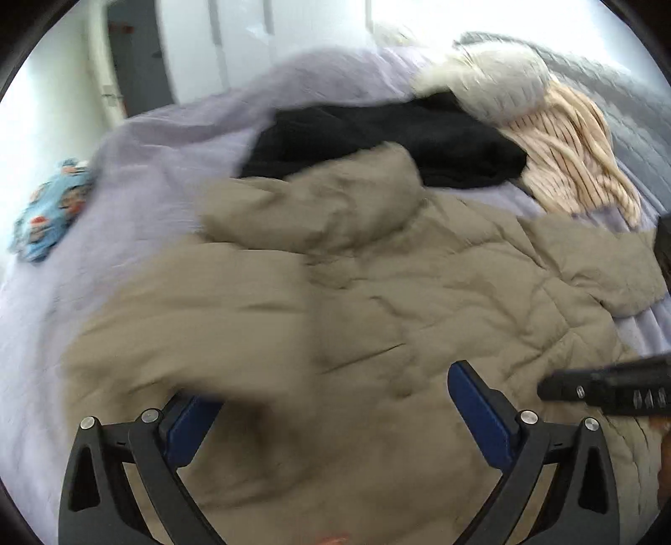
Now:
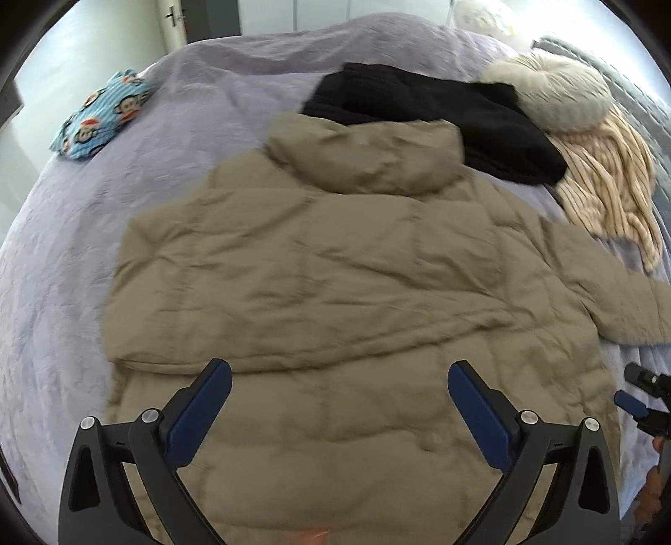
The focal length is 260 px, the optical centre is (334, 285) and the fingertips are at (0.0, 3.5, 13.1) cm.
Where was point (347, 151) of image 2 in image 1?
[289, 212]
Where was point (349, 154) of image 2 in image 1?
[291, 215]
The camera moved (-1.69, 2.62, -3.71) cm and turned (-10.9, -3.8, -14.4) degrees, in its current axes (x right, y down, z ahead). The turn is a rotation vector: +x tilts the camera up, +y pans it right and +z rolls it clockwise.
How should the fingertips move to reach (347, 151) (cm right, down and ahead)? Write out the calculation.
Same point in image 1: (289, 212)
Lens distortion: too large to triangulate
Depth ~ 24.4 cm
Right of the camera ~ 1.4 cm
Down from the camera ~ -13.9 cm
From the fingertips = (right, down, depth) - fingertips = (1.4, -13.9, 24.4) - (0.0, 3.5, 13.1) = (1.4, -17.4, 11.3) cm
Between the fingers? no
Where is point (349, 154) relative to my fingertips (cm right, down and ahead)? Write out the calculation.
Same point in image 1: (291, 215)
Lens distortion: too large to triangulate
Depth ~ 24.4 cm
Right of the camera ~ 1.5 cm
Down from the camera ~ -13.6 cm
From the fingertips = (right, down, depth) - fingertips = (1.5, -13.6, 24.4) - (0.0, 3.5, 13.1) = (1.5, -17.1, 11.3) cm
Between the fingers? no
